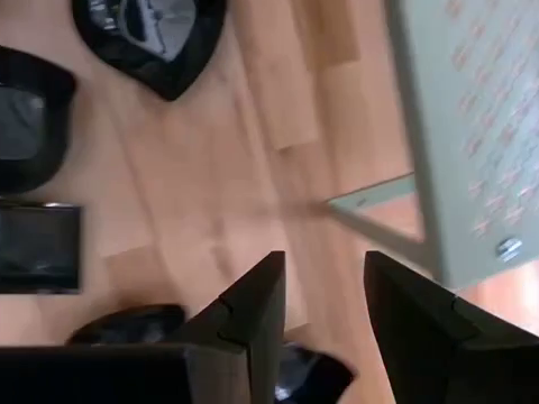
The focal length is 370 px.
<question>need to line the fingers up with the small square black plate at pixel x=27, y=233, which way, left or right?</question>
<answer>Left, that's it.</answer>
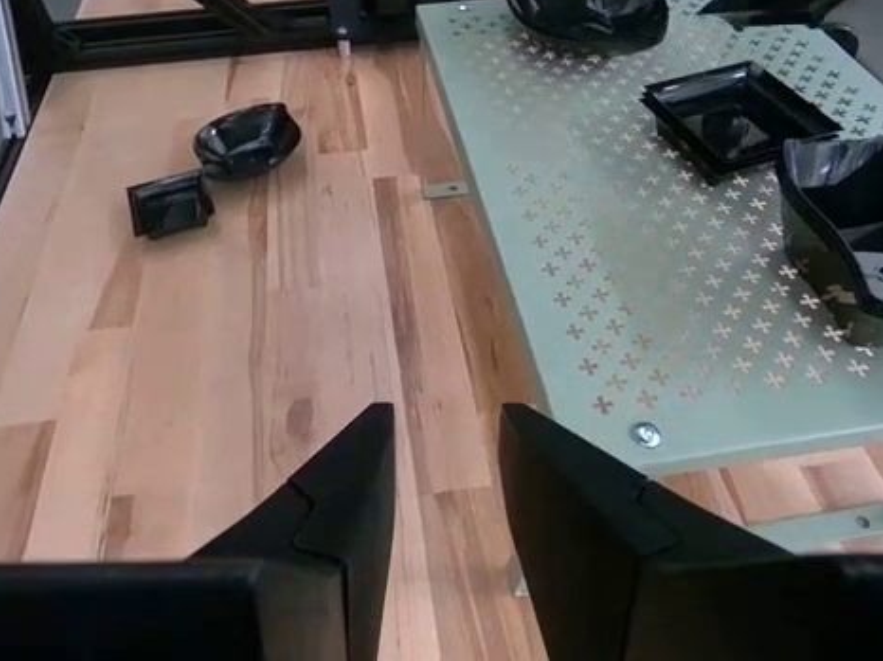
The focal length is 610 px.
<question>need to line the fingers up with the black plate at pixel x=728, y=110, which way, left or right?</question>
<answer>Right, that's it.</answer>
